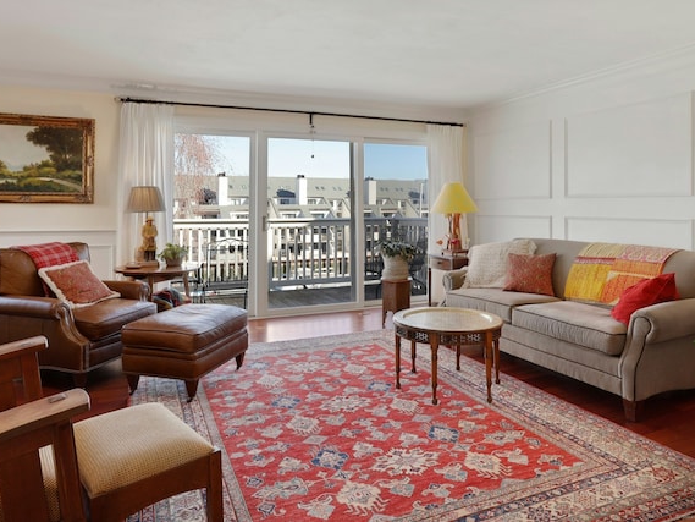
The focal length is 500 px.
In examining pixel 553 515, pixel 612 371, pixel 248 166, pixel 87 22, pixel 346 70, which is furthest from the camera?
pixel 248 166

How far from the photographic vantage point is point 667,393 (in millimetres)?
2985

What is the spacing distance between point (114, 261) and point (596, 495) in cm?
441

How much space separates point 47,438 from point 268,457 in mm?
1273

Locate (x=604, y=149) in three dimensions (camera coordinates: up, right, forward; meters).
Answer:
(1.00, 2.31, 4.50)

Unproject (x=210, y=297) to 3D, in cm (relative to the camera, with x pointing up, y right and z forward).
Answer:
(-40, -150, 553)

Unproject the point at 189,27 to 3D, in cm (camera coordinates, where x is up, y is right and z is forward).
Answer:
(154, -104, 334)

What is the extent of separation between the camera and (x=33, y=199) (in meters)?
4.59

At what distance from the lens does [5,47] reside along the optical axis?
375cm

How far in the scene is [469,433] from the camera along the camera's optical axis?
8.22 ft

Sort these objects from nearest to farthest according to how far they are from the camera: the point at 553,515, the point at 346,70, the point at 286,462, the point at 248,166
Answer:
1. the point at 553,515
2. the point at 286,462
3. the point at 346,70
4. the point at 248,166

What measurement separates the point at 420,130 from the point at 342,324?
8.37 ft

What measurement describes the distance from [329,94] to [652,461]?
432cm

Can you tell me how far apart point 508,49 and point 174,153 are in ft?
10.6

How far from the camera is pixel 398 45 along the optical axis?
3.71 m

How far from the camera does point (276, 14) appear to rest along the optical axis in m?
3.12

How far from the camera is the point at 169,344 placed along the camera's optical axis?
2941 mm

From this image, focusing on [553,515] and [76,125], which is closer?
[553,515]

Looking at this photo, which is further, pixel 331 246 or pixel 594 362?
pixel 331 246

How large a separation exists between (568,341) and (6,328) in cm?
362

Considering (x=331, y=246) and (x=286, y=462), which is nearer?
(x=286, y=462)

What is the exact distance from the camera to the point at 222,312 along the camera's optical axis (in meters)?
3.38

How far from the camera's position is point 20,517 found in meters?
1.19
